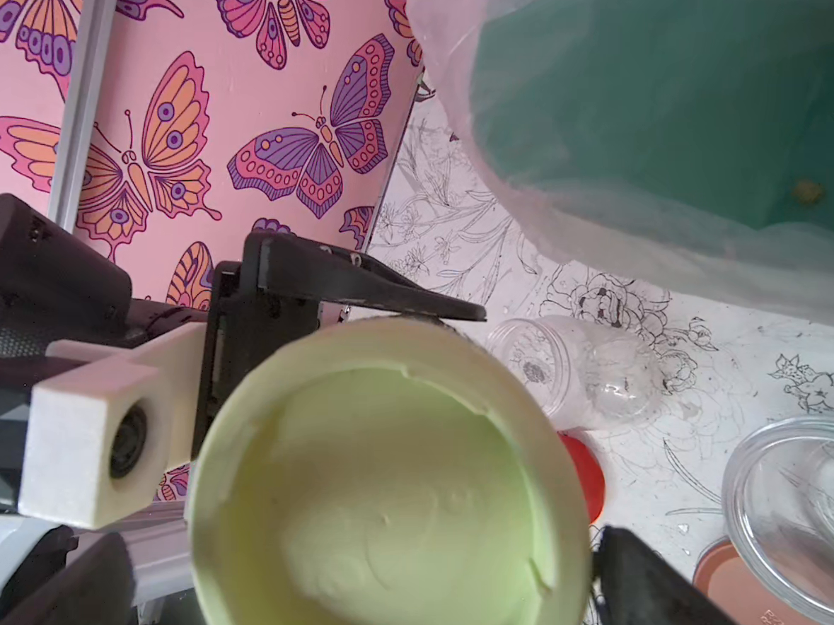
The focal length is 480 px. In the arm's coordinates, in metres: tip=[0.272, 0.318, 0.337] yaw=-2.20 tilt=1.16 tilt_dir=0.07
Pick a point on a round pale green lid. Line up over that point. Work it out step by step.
Round pale green lid: at (390, 540)
Where the gripper would land: (382, 559)
Error right in the image: about 0.001 m
Error up in the image: about 0.003 m
Image right, in the arm's axes = (cos(yaw), sin(yaw)) = (cos(-2.20), sin(-2.20)) = (-0.589, -0.808)
Image up, in the arm's axes = (-sin(yaw), cos(yaw)) = (0.808, -0.589)
Move = error right * image right + error up * image up = 0.001 * (-0.589, -0.808) + 0.003 * (0.808, -0.589) = (0.002, -0.003) m
Target = tip + move = (0.272, 0.318) + (0.002, -0.003) = (0.274, 0.315) m
Distance to move = sqrt(0.002^2 + (-0.003)^2) = 0.004 m
Already lined up (within 0.02 m)? 0.004 < 0.02, so yes
